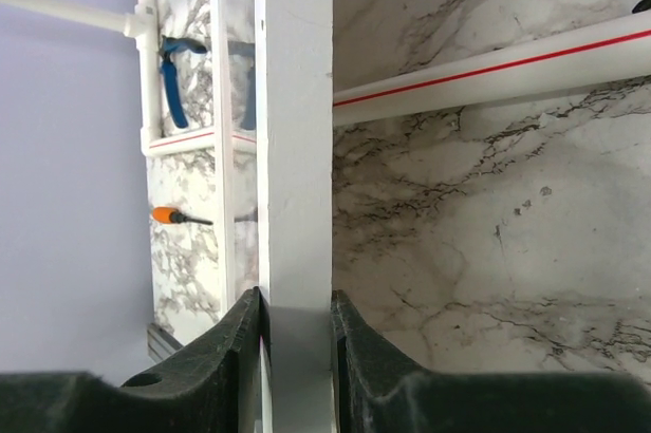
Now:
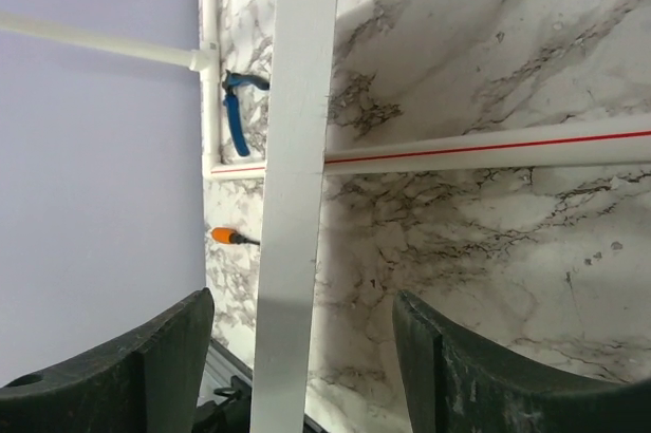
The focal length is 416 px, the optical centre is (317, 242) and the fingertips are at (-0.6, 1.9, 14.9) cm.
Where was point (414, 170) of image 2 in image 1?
[345, 124]
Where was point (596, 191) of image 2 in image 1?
[524, 131]
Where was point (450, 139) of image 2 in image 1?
[381, 83]
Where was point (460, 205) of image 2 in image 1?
[389, 160]
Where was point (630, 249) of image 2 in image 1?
[559, 194]
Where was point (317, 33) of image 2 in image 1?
out of view
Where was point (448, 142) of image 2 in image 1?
[380, 85]
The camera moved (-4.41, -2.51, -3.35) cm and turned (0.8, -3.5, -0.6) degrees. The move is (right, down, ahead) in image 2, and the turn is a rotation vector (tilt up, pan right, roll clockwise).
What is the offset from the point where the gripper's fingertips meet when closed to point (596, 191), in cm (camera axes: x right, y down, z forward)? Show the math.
Match in image 1: (524, 131)
Lens distortion: small
With the camera's turn undone = (524, 131) rotated by (-0.8, 3.5, 0.6) degrees = (557, 136)
Disparity in y = 136 - 191 = -55 px
Pixels from centre = 136 - 242 = -106 px
Depth = (focal length × move down - pixels from centre × move ahead) / disparity = (416 × (-2.51) - (-106) × (-3.35)) / (-55) = (-1044.16 - 355.1) / (-55) = -1399.26 / (-55) = 25.4 cm
Right of the camera ≈ 17.3 cm
Down from the camera ≈ -3.2 cm
From the fingertips = (right, down, depth) - fingertips = (17.3, -3.2, 25.4) - (-0.6, 1.9, 14.9) = (17.9, -5.1, 10.5) cm
Between the fingers? no
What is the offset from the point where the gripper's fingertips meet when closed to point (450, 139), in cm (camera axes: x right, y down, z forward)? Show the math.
Match in image 1: (381, 83)
Lens distortion: small
With the camera's turn undone = (381, 83) rotated by (-0.8, 3.5, 0.6) degrees = (409, 89)
Disparity in y = 89 - 139 = -50 px
Pixels from centre = 89 - 242 = -153 px
Depth = (focal length × move down - pixels from centre × move ahead) / disparity = (416 × (-2.51) - (-153) × (-3.35)) / (-50) = (-1044.16 - 512.55) / (-50) = -1556.71 / (-50) = 31.1 cm
Right of the camera = (x - centre x) × depth / focal length = (450 - 317) × 31.1 / 416 = 9.9 cm
Down from the camera = (y - centre y) × depth / focal length = (139 - 242) × 31.1 / 416 = -7.7 cm
From the fingertips = (right, down, depth) - fingertips = (9.9, -7.7, 31.1) - (-0.6, 1.9, 14.9) = (10.5, -9.6, 16.2) cm
Between the fingers? no
